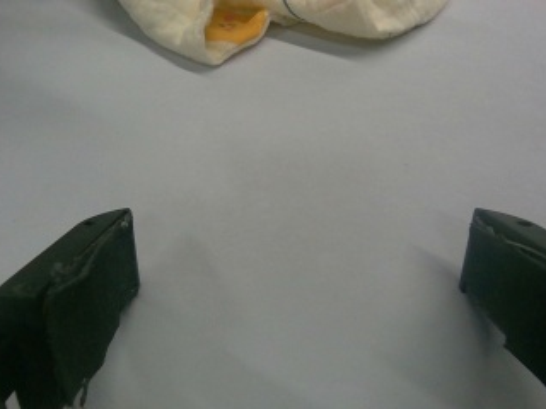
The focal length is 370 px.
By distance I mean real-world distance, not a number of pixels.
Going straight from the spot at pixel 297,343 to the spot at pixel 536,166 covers 10.3 cm.
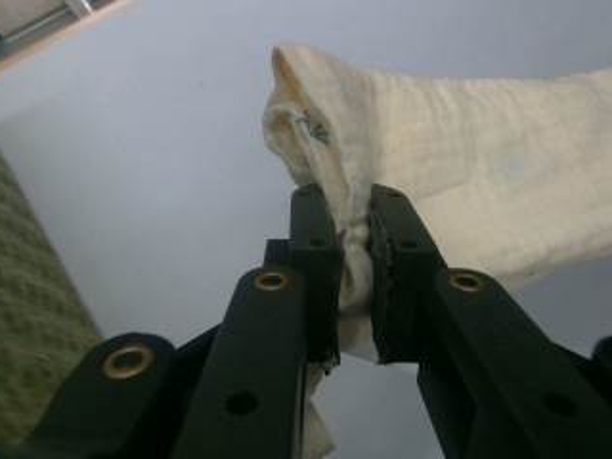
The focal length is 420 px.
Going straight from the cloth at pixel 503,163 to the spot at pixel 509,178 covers 0.5 cm.
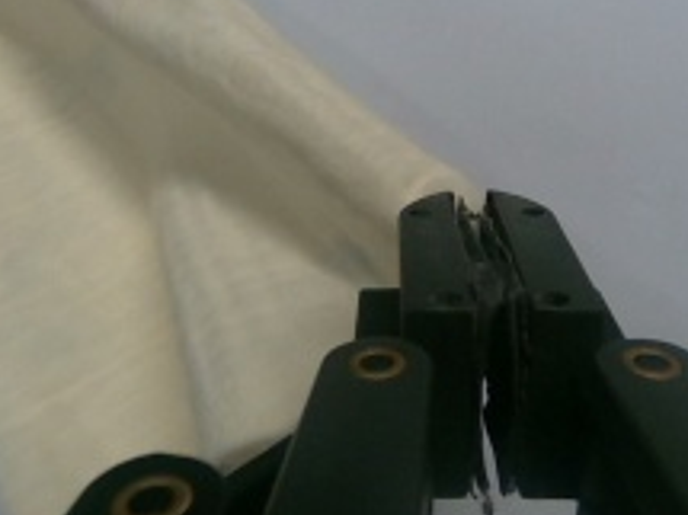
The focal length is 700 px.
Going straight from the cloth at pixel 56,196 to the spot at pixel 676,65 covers 19.0 cm.
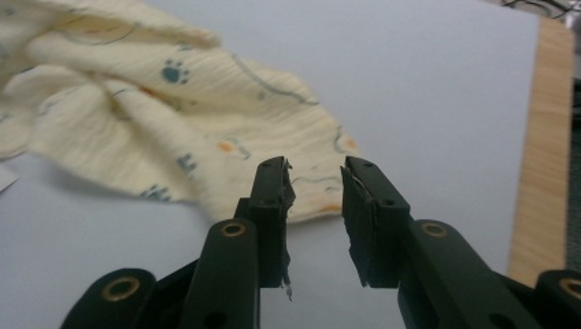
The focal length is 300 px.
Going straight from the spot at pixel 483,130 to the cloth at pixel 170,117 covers 21.5 cm.
